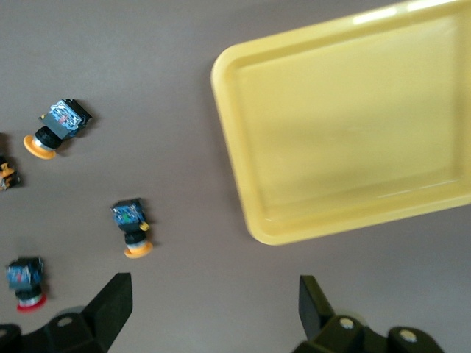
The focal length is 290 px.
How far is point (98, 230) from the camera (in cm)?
42.3
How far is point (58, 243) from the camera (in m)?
0.428
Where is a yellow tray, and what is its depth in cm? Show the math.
Pixel: (354, 124)
Endpoints: (336, 19), (380, 223)
Span in pixels = √((380 - 336)² + (223 - 19)²) = 209 px
Actual span ≈ 26.6 cm
Distance from the camera = focal length × actual span / span in pixels = 290 × 26.6 / 209 = 36.9 cm
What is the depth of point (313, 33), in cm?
31.7
